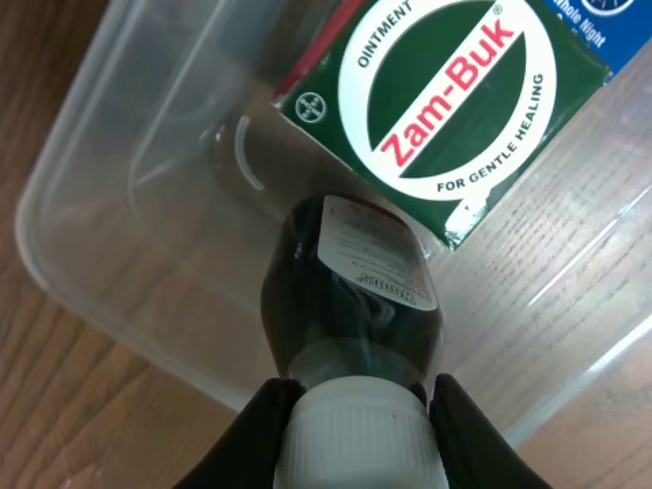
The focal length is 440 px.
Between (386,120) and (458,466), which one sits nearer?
(458,466)

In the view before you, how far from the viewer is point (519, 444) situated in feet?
0.781

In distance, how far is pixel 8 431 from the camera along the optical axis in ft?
0.838

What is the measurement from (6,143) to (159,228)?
73 millimetres

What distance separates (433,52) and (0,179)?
196mm

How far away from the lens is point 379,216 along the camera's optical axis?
145 millimetres

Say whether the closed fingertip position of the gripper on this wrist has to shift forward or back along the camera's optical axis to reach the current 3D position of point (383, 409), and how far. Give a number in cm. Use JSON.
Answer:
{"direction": "back", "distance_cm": 1.9}

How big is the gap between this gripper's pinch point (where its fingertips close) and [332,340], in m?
0.014

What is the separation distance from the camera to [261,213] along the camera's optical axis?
0.654ft

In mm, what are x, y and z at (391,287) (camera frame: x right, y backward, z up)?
(16, -108, -11)

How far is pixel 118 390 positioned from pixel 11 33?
174 mm

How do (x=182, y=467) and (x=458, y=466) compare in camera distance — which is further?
(x=182, y=467)

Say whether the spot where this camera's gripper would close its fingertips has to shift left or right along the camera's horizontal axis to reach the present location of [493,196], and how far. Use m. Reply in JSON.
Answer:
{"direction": "right", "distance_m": 0.043}

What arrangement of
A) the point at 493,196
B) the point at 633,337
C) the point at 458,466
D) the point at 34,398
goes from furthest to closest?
the point at 34,398, the point at 633,337, the point at 493,196, the point at 458,466

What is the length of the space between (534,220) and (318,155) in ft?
0.327

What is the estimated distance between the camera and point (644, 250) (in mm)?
194

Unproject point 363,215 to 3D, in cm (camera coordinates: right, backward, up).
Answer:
(1.2, -14.1, 0.9)

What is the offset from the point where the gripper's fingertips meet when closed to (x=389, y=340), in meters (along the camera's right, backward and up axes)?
(0.011, 0.000, 0.013)

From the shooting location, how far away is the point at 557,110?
11.1 cm

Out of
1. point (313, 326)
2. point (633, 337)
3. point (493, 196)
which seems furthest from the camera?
point (633, 337)

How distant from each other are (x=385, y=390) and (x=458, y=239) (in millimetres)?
60

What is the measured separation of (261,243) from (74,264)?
92 millimetres

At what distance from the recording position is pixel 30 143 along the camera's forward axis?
195mm

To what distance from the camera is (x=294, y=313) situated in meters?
0.103

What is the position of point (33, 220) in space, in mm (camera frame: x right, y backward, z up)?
(-135, -207, 11)

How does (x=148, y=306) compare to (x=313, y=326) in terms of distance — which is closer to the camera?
(x=313, y=326)

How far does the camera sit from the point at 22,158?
0.197 m
